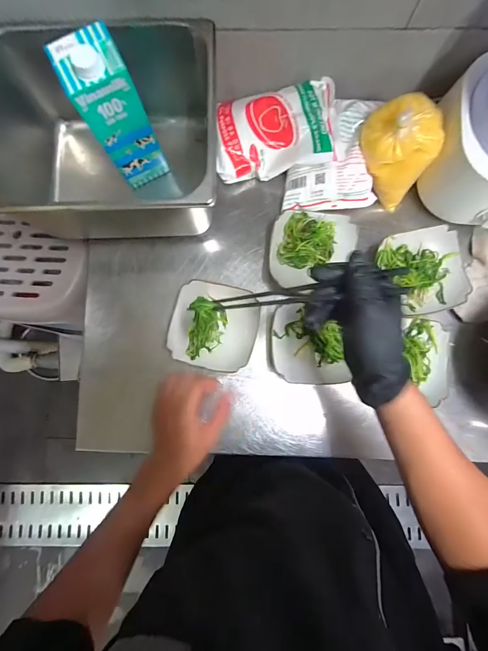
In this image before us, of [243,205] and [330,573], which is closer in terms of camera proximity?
[330,573]

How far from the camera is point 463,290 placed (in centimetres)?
49.5

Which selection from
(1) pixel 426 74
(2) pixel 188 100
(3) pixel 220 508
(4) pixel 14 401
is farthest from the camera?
(4) pixel 14 401

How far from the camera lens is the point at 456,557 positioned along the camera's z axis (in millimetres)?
281

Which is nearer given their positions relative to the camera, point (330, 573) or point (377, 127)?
point (330, 573)

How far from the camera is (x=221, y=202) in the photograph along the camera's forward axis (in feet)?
1.83

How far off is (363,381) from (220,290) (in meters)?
0.28

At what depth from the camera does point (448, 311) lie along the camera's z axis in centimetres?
51.6

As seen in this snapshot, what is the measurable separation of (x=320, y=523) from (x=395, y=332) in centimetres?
21.3

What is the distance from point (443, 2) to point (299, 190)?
0.28m

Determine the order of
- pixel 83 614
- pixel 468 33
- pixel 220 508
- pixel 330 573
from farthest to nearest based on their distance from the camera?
pixel 468 33
pixel 220 508
pixel 83 614
pixel 330 573

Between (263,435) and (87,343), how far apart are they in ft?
1.09

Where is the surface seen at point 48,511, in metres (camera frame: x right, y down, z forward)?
(-0.810, 0.772, 1.293)

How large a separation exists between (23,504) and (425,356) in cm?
159.6

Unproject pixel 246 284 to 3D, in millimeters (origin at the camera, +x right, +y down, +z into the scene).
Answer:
(3, -70, 529)

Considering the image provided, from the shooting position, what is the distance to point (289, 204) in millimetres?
523

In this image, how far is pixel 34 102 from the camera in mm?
501

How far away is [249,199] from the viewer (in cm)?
56.1

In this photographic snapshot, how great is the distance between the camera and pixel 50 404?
52.54 inches

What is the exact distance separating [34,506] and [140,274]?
51.97 inches

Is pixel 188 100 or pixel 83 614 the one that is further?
pixel 188 100

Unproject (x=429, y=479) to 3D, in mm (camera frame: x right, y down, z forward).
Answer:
(174, 144, 292)

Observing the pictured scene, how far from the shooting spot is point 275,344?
498 millimetres
